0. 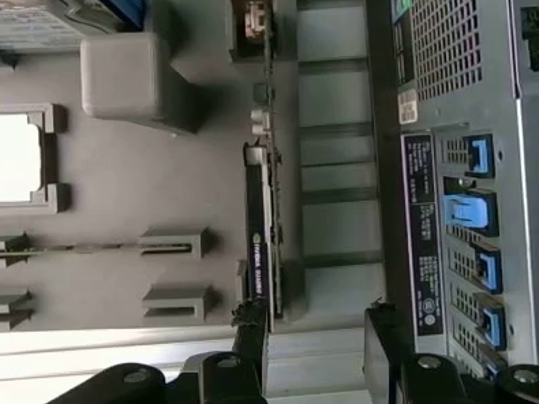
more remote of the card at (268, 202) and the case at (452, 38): card
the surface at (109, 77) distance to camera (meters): 0.184
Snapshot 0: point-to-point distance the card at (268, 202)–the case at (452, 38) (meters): 0.108
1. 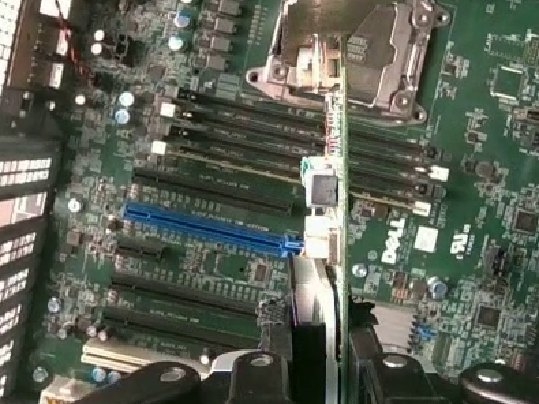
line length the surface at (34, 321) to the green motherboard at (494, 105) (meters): 0.289
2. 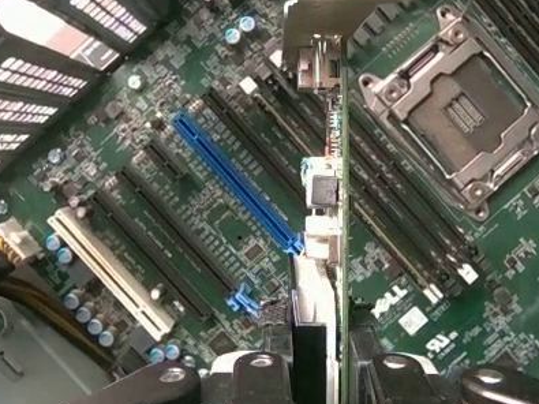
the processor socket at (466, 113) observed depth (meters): 0.283
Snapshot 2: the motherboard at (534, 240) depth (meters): 0.292
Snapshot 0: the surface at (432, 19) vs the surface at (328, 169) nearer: surface at (432, 19)
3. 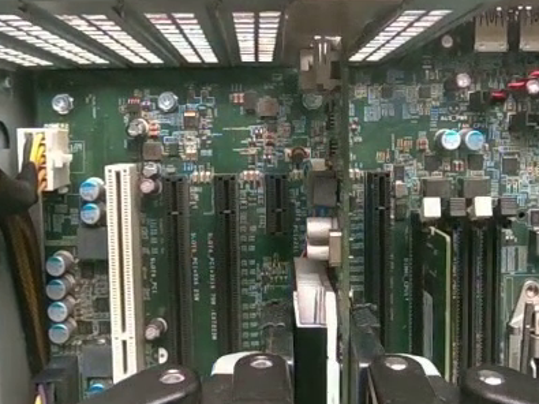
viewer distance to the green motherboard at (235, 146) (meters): 0.218
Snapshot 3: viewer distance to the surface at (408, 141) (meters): 0.219
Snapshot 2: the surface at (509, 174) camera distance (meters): 0.284
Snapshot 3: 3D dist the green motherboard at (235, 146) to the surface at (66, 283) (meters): 0.087
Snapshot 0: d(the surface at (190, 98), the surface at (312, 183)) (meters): 0.091
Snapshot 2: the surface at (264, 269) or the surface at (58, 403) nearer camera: surface at (58, 403)
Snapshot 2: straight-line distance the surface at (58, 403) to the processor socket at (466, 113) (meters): 0.247
